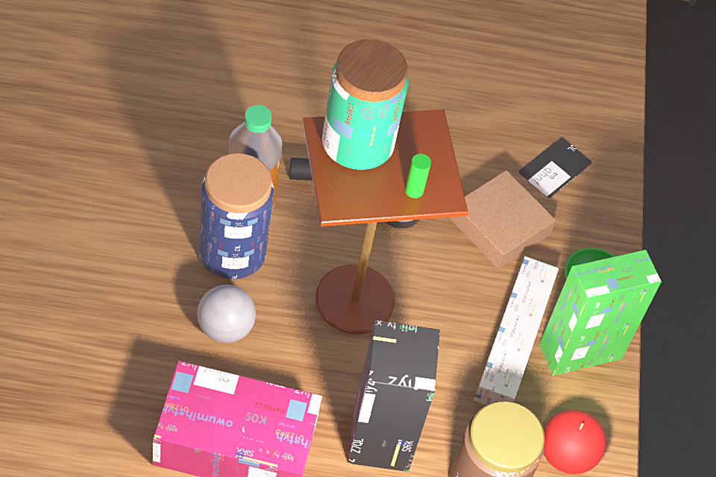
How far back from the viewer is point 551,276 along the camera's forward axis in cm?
194.9

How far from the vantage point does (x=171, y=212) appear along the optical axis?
198.1 cm

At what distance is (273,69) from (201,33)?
0.359ft

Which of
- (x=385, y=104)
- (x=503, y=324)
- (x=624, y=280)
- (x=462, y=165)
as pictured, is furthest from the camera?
(x=462, y=165)

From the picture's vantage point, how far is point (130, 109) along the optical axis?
2.059 meters

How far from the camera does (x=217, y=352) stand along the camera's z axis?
1.884 metres

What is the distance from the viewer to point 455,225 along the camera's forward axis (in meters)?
2.018

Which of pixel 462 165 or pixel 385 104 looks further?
pixel 462 165

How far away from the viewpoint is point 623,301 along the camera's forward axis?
5.924 feet

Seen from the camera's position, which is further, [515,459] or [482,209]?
[482,209]

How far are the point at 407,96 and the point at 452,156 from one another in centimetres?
40.7

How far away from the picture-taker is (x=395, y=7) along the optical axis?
2.202m

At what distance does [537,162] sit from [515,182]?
0.247 ft

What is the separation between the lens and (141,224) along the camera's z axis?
1967mm

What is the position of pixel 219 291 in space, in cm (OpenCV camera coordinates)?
(-15.7, 6.0, 185.6)

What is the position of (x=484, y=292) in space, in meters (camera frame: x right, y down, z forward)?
(0.152, 0.065, 1.970)

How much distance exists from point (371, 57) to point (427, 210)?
0.174 meters
